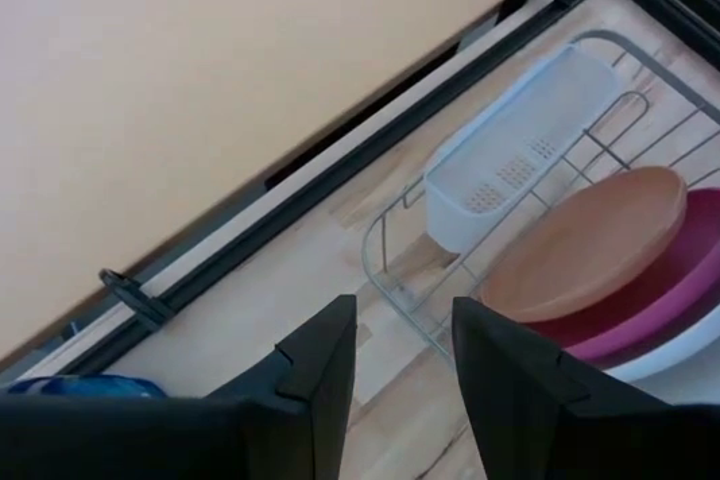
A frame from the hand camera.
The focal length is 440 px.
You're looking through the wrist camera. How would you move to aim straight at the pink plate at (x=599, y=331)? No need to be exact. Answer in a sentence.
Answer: Shift 6 inches to the right and 4 inches down.
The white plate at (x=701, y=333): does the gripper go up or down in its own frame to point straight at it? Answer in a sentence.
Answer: In gripper coordinates, pointing straight at the white plate at (x=701, y=333) requires the gripper to move down.
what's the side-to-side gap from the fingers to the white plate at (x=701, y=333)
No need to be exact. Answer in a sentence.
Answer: That's 8 inches to the right.
